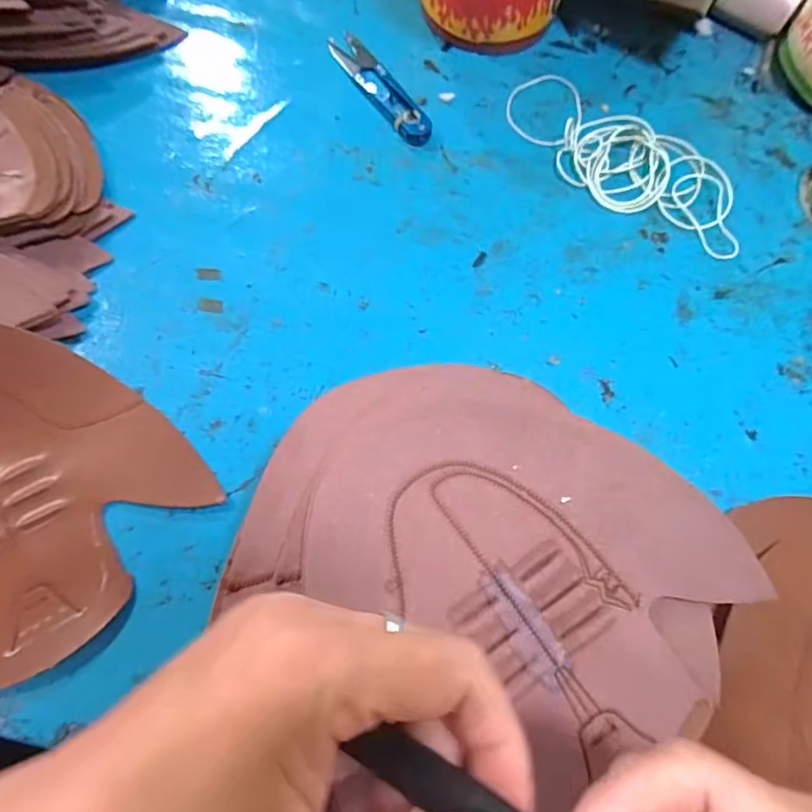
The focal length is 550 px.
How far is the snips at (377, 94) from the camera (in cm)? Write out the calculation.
Endpoints: (331, 39), (424, 145)
True size: about 9.4 cm
Apparent size = sqrt((424 - 331)^2 + (145 - 39)^2) = 141 px
Depth = focal length * true size / apparent size = 550 * 9.4 / 141 = 36.7 cm
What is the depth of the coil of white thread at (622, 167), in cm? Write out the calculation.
Endpoints: (506, 117), (737, 240)
True size: about 17.0 cm
Apparent size = sqrt((737 - 506)^2 + (240 - 117)^2) = 262 px
Depth = focal length * true size / apparent size = 550 * 17.0 / 262 = 35.7 cm
